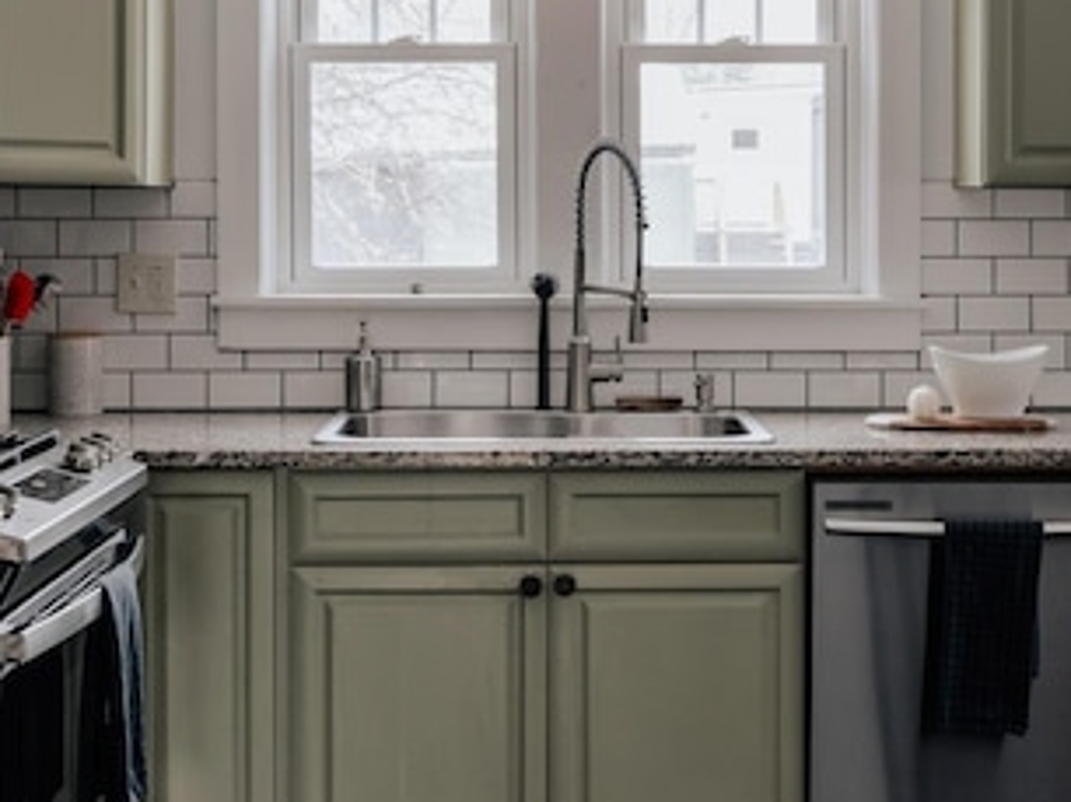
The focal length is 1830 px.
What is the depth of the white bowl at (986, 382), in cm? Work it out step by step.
Opposite edges: (925, 352), (1048, 352)
Actual span ≈ 23.8 cm
Apparent span = 1048 - 925 = 123 px
Distance from the camera = focal length * actual span / apparent span = 1830 * 23.8 / 123 = 354.1 cm
